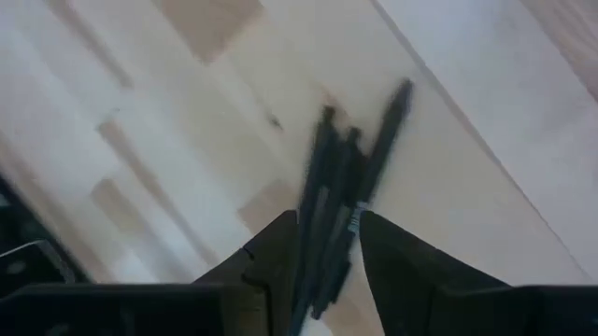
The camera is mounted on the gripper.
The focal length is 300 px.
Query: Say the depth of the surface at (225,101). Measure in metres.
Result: Around 0.17 metres.
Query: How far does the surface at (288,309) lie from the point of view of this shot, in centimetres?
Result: Looks like 9 centimetres.
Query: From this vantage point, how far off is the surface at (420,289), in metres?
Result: I'd say 0.06 metres.
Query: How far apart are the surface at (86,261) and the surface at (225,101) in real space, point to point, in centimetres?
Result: Around 18 centimetres, point to point.
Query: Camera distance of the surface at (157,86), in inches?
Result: The depth is 7 inches.
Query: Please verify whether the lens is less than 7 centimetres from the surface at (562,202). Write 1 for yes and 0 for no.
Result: 0
